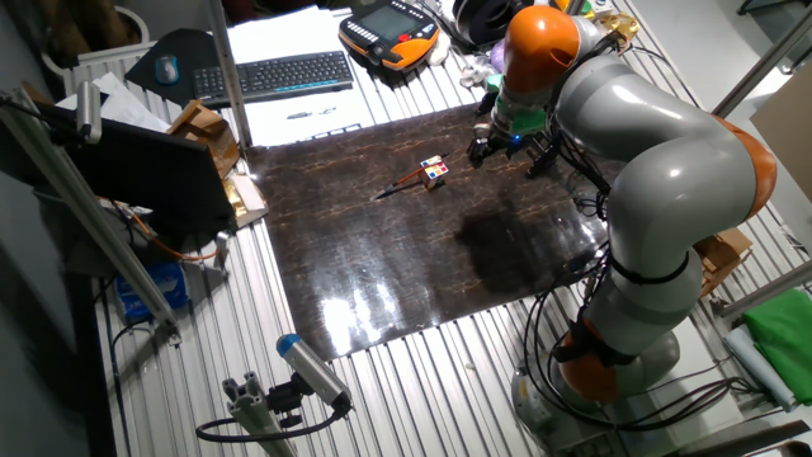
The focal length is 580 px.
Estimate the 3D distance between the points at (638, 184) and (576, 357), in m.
0.354
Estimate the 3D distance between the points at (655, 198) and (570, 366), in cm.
37.3
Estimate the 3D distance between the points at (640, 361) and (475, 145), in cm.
55.6
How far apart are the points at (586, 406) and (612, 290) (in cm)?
23.0
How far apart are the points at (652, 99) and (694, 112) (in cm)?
5.7
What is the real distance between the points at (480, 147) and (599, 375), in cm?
53.4
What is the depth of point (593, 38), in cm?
99.6
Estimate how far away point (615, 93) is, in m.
0.823
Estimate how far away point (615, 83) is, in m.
0.829
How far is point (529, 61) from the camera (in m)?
0.971
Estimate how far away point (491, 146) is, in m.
1.251
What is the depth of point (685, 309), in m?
0.839
